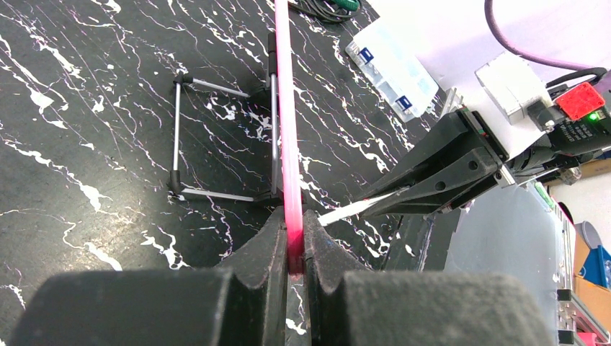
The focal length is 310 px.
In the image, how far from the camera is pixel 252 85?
0.46 m

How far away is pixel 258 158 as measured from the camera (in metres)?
0.42

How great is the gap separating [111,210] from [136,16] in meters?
0.26

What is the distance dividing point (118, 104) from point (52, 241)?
6.17 inches

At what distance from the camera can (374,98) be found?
0.61m

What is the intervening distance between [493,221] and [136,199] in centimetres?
72.4

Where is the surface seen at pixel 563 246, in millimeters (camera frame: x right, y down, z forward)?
(752, 199, 875)

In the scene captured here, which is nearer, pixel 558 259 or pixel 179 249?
pixel 179 249

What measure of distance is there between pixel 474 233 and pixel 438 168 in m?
0.44

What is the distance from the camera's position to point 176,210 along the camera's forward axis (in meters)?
0.34

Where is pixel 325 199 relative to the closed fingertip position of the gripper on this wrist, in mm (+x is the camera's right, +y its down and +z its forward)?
(40, 16, 309)

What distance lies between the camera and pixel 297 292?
1.256ft

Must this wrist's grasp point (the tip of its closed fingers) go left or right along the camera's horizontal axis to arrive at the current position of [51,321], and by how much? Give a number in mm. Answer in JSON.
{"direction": "left", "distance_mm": 22}

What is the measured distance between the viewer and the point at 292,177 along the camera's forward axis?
0.12 metres

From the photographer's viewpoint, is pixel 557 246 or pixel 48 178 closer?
pixel 48 178

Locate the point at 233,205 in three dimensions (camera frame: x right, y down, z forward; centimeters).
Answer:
(-8.0, 3.6, 37.8)

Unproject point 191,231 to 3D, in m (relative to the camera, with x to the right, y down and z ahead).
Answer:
(-0.119, 0.060, 0.341)

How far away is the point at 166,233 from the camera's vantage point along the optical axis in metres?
0.33

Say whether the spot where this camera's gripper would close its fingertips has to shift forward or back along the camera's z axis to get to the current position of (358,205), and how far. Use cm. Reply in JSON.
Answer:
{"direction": "forward", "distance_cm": 15.0}

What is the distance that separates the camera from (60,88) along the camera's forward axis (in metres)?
0.32

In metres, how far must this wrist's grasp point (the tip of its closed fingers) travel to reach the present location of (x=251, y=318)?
0.10

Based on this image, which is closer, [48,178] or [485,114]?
[485,114]

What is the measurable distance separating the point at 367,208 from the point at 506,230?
607mm

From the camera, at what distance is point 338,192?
477mm

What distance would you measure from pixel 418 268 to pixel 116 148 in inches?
18.63

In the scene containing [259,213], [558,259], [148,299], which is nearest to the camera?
[148,299]

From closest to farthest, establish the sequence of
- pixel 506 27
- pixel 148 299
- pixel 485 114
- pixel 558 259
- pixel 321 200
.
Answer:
pixel 148 299 → pixel 485 114 → pixel 321 200 → pixel 506 27 → pixel 558 259
